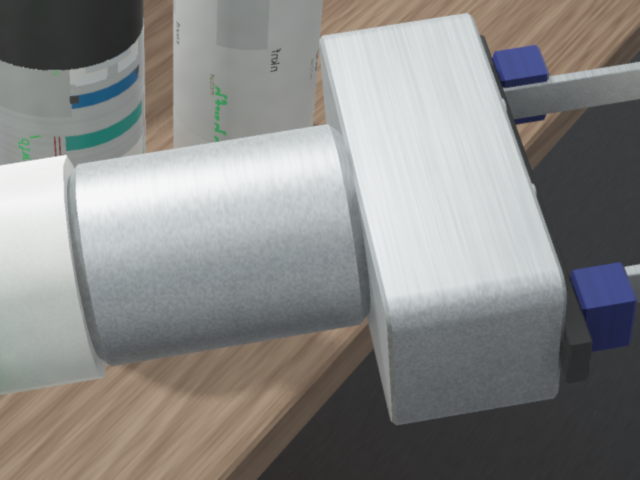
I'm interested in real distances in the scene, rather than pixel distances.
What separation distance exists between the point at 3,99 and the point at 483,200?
31.2 centimetres

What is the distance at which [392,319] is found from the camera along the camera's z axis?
1.208ft

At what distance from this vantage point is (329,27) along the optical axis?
933mm

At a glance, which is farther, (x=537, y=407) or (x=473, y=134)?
(x=537, y=407)

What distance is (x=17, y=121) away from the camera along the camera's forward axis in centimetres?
64.3

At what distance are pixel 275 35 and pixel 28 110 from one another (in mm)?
145

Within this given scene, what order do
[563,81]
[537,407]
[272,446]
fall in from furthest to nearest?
[537,407]
[272,446]
[563,81]

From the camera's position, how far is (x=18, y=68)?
62.4cm

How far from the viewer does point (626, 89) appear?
451mm

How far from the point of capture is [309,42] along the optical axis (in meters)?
0.749

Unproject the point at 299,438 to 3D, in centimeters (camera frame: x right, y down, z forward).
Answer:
(-2.3, 22.2, 165.3)

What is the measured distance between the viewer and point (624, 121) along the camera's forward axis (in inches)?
84.48

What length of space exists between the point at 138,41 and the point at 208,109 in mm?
118

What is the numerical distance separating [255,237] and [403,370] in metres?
0.053

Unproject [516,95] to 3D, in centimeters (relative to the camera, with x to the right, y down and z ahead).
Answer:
(5.9, -4.4, 44.6)

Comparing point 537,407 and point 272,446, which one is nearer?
point 272,446

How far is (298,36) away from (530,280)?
39.0 centimetres

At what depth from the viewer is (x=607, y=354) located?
1785 millimetres

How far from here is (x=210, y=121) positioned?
2.510 ft

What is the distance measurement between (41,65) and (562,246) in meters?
1.381

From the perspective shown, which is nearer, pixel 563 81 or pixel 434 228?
pixel 434 228

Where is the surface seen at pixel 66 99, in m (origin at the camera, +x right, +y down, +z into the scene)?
(-0.109, -0.060, 0.633)

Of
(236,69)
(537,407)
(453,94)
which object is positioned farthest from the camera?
(537,407)
